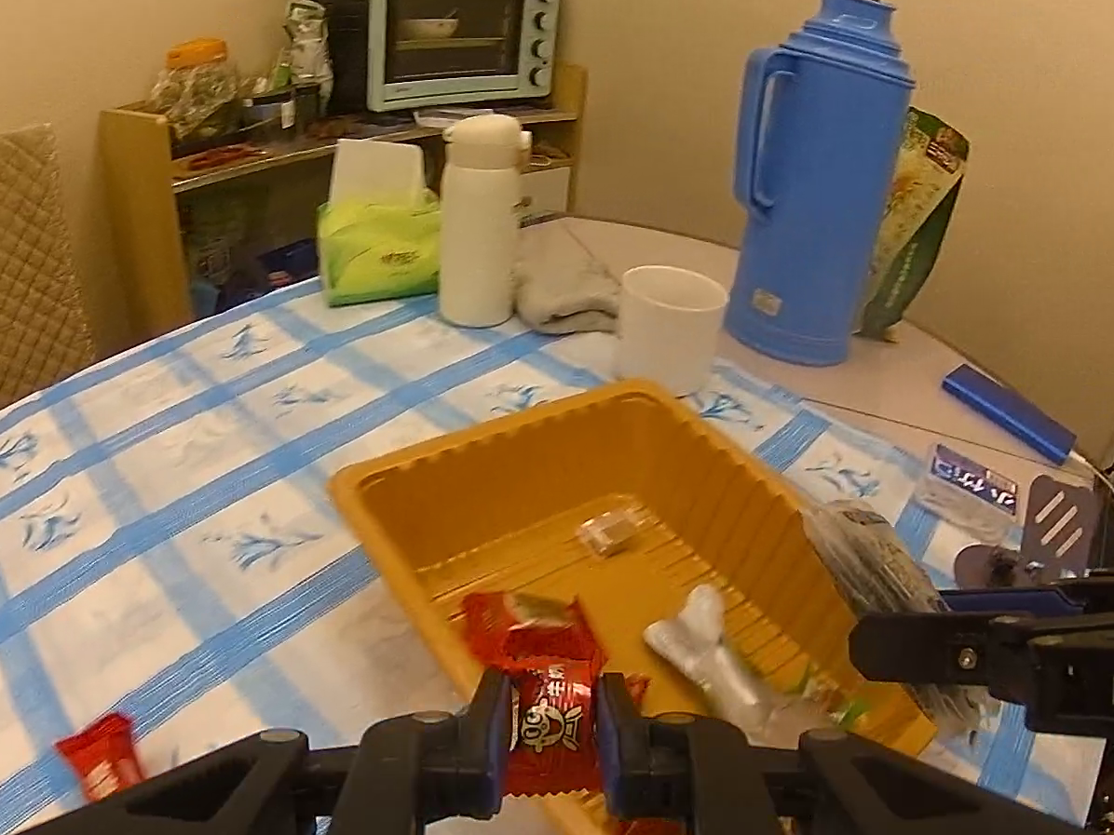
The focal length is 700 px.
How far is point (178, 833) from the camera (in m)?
0.06
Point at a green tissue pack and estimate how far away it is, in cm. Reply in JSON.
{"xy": [379, 250], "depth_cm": 60.1}
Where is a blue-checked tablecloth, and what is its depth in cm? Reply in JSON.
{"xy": [109, 506], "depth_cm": 39.6}
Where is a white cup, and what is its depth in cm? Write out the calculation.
Position in the image: (668, 327)
Endpoints: (617, 320), (720, 339)
Apparent size = sqrt((720 - 617)**2 + (339 - 320)**2) = 105 px
Real size ~ 8.1 cm
Depth = focal length * real size / apparent size = 700 * 8.1 / 105 = 54.0 cm
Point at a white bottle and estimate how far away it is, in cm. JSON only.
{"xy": [479, 220], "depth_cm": 54.4}
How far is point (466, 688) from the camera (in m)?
0.26
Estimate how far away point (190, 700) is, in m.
0.30
